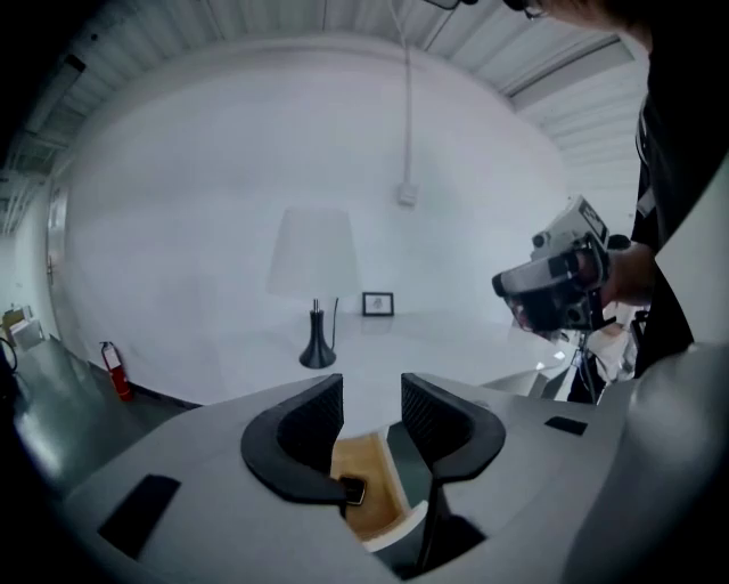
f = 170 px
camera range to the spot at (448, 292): 0.916 m
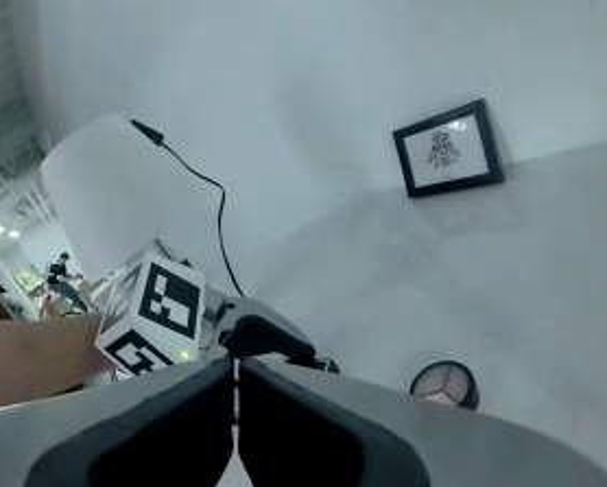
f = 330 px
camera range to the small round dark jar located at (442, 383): 0.240 m
